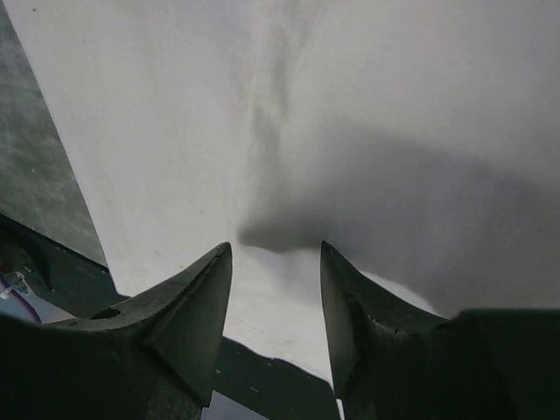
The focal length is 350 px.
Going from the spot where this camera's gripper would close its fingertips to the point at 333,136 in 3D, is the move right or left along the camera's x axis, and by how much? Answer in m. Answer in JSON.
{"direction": "right", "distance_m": 0.021}

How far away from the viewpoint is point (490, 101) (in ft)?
0.304

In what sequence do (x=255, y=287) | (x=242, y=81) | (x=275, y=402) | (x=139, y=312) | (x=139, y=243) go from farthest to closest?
(x=275, y=402) → (x=139, y=243) → (x=255, y=287) → (x=242, y=81) → (x=139, y=312)

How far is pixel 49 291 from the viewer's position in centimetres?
35.1

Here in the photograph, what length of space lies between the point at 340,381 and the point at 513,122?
85mm

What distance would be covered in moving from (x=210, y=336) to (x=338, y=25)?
0.332 ft

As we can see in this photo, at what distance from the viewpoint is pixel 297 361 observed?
23.4cm

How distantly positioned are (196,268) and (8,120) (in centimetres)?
17.4

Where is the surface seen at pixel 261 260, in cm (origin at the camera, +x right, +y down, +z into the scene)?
(-1.4, 2.7, 18.0)

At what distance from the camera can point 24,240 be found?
29.7 cm

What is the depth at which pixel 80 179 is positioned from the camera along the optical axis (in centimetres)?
20.5

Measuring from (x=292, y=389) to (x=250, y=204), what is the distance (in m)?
0.178

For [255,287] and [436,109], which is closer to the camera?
[436,109]

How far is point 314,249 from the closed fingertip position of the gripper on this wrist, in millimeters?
20

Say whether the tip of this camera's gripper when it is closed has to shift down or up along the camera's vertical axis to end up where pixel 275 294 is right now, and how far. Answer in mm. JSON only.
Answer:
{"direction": "down", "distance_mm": 30}

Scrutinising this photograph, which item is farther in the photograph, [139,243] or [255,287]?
[139,243]

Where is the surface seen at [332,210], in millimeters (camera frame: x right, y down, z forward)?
(19, 1, 139)

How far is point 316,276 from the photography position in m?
0.170

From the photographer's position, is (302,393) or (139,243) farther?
(302,393)

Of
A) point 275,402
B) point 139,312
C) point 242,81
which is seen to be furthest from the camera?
point 275,402

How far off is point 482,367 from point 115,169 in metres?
0.191

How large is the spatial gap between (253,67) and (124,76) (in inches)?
2.43

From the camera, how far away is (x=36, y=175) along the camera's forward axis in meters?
0.224

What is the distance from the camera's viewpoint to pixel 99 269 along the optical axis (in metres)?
0.275

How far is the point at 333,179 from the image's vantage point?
0.426 ft

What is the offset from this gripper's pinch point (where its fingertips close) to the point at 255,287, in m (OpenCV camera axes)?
(-0.013, 0.027, 0.050)

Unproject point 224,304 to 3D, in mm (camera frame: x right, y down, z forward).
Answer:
(-24, 37, 130)
